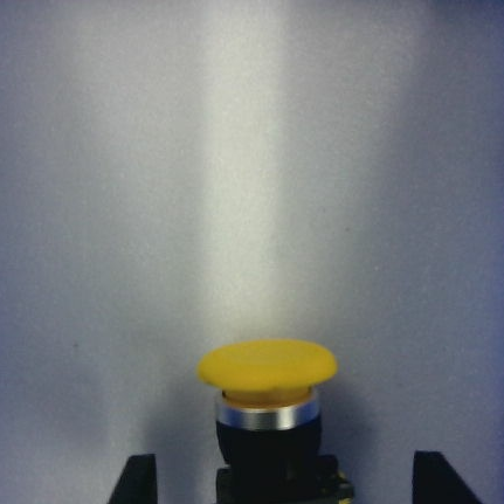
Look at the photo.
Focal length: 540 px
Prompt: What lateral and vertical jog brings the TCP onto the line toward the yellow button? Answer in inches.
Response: Left by 0.2 in / up by 1.3 in

